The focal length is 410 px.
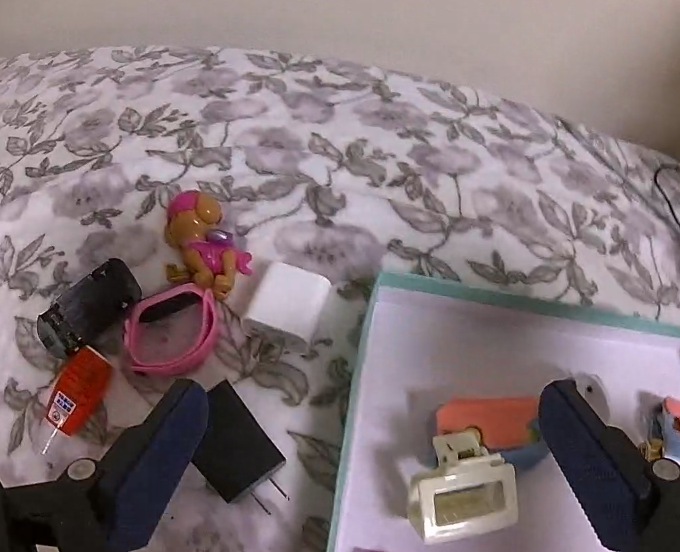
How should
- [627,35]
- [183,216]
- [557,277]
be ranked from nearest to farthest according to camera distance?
[183,216], [557,277], [627,35]

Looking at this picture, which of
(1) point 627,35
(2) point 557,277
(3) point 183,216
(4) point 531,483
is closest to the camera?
(4) point 531,483

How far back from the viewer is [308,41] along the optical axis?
45.3 cm

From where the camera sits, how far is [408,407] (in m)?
0.23

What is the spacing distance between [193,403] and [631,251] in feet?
1.29

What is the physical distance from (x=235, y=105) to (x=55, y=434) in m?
0.34

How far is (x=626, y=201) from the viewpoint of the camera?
0.37 m

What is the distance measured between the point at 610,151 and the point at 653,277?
0.21 meters

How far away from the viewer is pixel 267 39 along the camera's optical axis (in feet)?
1.50

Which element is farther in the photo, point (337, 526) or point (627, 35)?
point (627, 35)

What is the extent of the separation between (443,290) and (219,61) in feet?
1.29

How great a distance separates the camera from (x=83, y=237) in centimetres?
27.6

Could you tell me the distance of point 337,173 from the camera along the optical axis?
0.33 meters

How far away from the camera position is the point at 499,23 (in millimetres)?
400

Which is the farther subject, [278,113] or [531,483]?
[278,113]

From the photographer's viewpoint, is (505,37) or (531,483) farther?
(505,37)

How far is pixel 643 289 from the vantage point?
11.75 inches

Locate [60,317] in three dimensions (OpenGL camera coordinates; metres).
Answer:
(-0.174, -0.026, -0.211)

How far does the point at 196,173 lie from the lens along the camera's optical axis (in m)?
0.32

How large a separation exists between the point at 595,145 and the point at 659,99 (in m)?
0.17

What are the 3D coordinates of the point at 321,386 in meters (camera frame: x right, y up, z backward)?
(-0.012, -0.064, -0.234)

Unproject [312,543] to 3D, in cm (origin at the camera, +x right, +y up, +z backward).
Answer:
(-1.7, -13.9, -18.2)

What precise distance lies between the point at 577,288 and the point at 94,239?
1.258 ft
